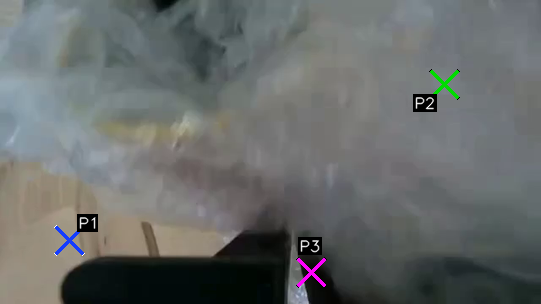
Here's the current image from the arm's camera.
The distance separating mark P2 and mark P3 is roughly 0.112 metres.
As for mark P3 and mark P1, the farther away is mark P1.
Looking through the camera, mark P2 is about 0.132 metres away.
